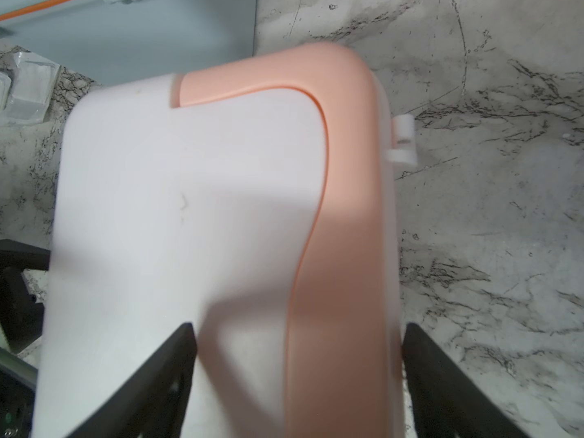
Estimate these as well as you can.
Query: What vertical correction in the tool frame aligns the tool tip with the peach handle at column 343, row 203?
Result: Up: 4.5 centimeters
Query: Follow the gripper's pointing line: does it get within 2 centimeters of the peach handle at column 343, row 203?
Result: No
